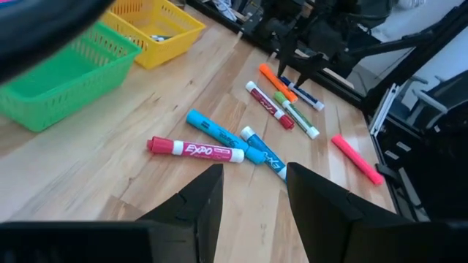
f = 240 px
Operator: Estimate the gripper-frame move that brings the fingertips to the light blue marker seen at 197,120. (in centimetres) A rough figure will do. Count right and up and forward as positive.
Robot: -6, -4, 21
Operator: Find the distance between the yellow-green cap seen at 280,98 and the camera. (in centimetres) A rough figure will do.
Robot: 48
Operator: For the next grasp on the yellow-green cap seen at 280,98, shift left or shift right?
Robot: right
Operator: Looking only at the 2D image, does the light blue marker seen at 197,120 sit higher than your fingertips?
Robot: yes
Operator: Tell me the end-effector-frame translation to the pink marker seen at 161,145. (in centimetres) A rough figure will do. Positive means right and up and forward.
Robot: -9, -5, 15
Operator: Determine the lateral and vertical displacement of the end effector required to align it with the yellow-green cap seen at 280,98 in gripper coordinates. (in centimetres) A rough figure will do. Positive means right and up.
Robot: 8, -4
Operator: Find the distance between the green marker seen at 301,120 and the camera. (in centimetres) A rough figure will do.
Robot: 46
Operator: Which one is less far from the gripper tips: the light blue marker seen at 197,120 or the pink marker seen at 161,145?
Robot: pink marker
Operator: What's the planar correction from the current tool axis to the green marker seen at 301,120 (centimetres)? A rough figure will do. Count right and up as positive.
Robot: 12, -8
